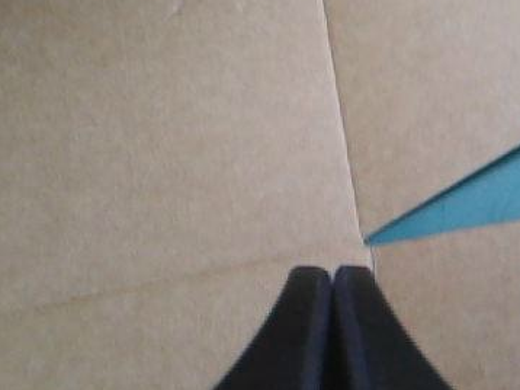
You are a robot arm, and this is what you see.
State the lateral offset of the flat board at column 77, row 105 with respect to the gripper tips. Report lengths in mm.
left by 111 millimetres
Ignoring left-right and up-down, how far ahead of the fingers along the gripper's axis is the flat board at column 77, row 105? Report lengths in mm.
199 millimetres
